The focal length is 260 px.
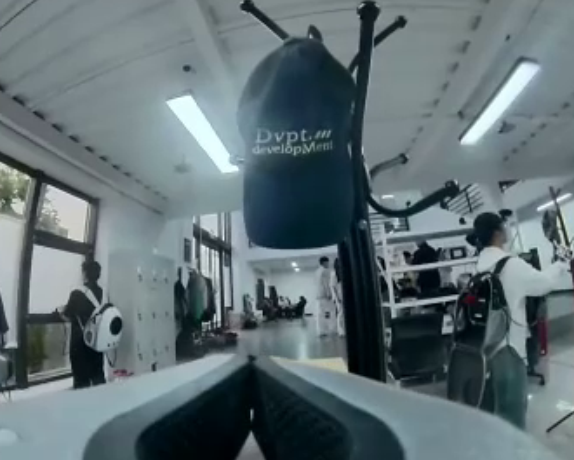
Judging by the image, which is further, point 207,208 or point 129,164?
point 207,208

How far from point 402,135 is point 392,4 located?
169.1 cm

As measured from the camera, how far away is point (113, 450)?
44 mm

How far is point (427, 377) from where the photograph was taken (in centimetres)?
225.4

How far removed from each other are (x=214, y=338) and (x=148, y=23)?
4.714m

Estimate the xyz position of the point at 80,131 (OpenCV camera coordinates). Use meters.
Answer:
(-2.026, -0.994, 2.057)

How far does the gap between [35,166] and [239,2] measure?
246.6 cm

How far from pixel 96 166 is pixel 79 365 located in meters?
2.127

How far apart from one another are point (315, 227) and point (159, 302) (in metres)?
3.329

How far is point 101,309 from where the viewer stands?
204.5cm

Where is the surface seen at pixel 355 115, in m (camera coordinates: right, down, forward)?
(0.079, -0.128, 0.281)

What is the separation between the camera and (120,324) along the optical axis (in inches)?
84.34

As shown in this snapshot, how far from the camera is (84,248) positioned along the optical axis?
2611mm

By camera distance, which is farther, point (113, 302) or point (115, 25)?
point (113, 302)

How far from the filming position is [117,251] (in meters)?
2.694

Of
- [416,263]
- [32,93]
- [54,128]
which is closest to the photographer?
[32,93]

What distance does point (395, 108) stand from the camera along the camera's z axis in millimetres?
2397

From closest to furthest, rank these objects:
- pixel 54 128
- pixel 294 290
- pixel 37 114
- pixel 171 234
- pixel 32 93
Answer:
pixel 32 93, pixel 37 114, pixel 54 128, pixel 171 234, pixel 294 290

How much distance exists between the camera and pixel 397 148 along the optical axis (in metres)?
3.146

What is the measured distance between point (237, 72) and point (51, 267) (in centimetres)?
266.7

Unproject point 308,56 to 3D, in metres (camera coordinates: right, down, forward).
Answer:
(0.025, -0.176, 0.241)

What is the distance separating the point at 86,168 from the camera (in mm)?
2340
